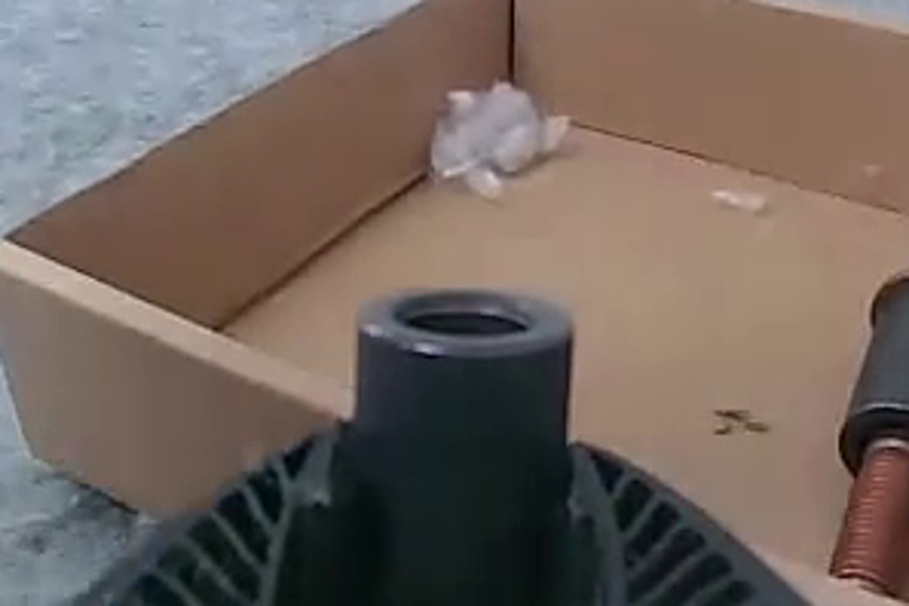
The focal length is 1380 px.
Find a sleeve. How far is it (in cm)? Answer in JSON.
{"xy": [460, 478], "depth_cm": 11.7}
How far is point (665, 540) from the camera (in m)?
0.109
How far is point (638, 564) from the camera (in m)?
0.107
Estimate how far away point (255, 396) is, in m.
0.184
